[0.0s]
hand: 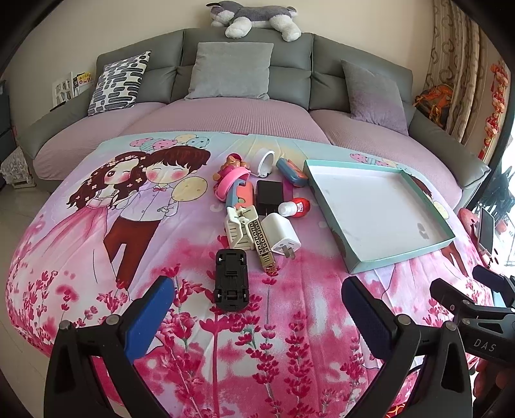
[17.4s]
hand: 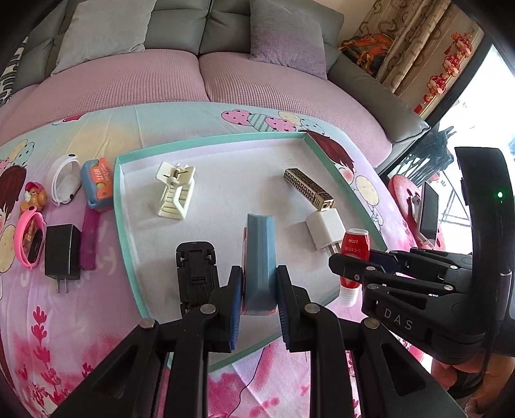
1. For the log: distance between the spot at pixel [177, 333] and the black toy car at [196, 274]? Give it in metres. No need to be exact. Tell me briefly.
About 0.09 m apart.
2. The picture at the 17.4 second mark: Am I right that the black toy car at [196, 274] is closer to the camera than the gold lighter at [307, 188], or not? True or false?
true
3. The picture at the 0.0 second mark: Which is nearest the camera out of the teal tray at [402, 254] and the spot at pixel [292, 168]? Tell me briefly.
I'd say the teal tray at [402, 254].
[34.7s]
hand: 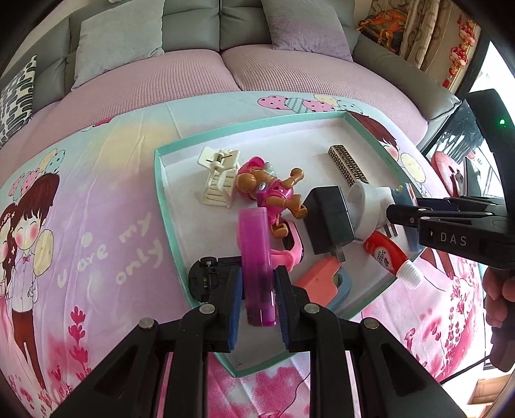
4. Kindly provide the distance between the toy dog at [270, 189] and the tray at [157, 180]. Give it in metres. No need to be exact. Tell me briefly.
Roughly 0.11 m in a straight line.
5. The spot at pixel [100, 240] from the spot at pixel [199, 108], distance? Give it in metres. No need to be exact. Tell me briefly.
Approximately 0.25 m.
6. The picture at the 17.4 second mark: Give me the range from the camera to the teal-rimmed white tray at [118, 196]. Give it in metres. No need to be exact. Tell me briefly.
Maybe 0.16 m.
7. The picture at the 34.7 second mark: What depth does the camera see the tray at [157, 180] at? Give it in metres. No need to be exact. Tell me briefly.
Close to 0.17 m.
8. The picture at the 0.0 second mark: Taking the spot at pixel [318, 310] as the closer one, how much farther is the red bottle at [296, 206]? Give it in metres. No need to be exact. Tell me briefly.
by 0.07 m
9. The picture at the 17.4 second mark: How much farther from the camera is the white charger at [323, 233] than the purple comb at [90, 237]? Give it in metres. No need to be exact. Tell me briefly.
My estimate is 0.07 m.
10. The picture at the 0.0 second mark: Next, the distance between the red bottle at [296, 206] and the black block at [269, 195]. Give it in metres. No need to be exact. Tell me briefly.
My estimate is 0.05 m.
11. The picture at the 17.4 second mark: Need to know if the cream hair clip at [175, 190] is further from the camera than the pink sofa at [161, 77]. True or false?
false
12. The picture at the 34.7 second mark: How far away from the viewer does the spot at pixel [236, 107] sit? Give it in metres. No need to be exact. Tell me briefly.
Depth: 0.28 m.
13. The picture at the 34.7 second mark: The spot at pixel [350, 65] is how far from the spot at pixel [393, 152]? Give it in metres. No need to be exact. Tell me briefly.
I'd say 0.63 m.
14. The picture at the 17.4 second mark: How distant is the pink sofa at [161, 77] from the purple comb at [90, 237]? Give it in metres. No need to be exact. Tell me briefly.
I get 0.43 m.
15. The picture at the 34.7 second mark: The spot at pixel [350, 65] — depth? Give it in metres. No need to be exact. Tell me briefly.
Roughly 0.57 m.
